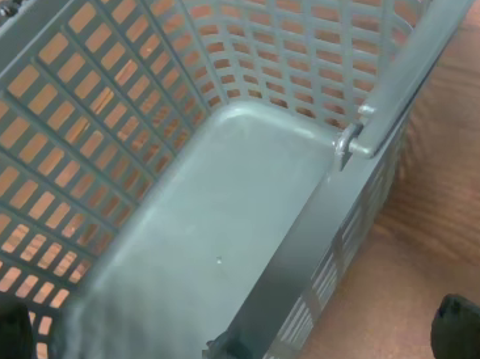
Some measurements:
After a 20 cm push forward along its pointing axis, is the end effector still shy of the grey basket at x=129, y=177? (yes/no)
Yes
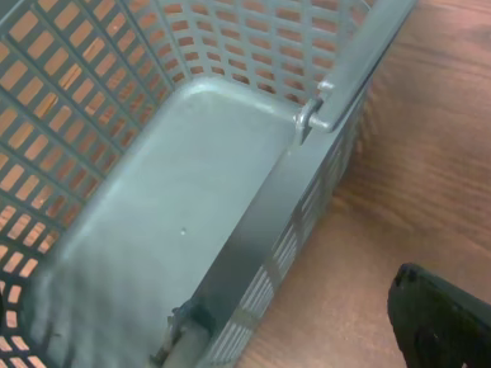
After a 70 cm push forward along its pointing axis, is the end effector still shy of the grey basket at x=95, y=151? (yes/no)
No
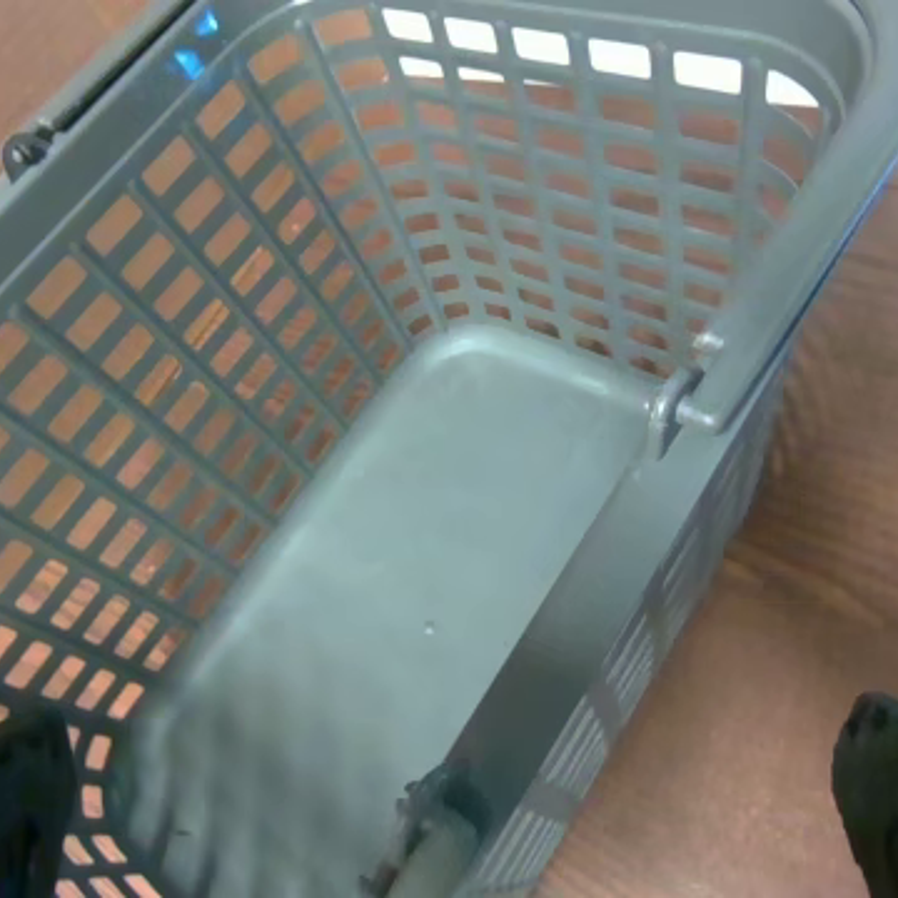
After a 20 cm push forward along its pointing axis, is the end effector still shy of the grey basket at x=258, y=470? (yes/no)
Yes
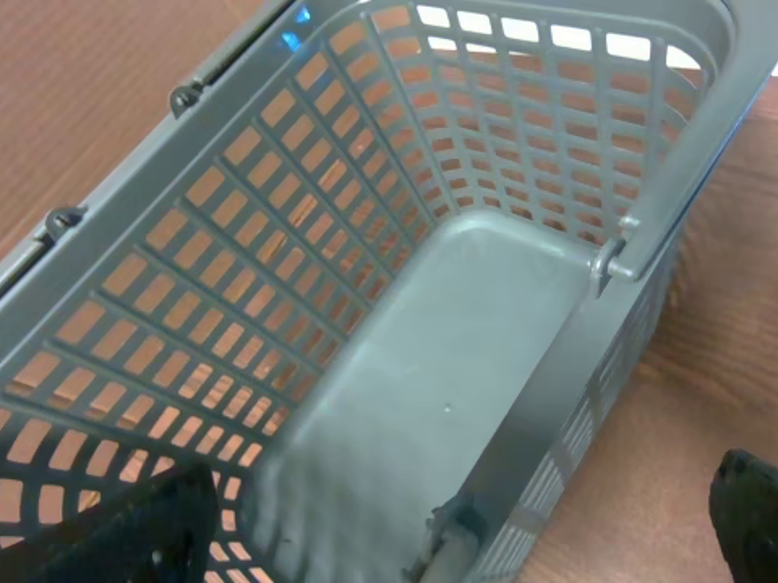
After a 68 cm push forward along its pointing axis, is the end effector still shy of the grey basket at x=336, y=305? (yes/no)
No
